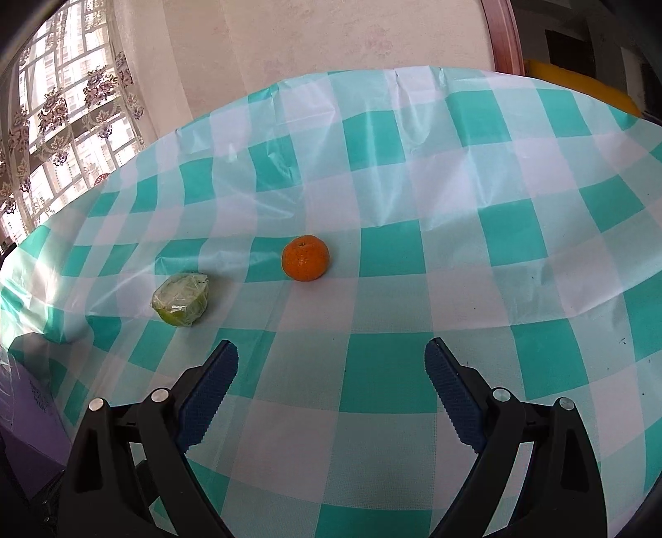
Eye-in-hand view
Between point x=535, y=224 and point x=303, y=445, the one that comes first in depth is point x=303, y=445.
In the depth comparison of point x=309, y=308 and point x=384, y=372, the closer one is point x=384, y=372.
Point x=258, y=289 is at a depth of 230 mm.
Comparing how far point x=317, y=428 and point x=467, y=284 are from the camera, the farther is point x=467, y=284.
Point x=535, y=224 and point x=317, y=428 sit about 230 mm from each other.
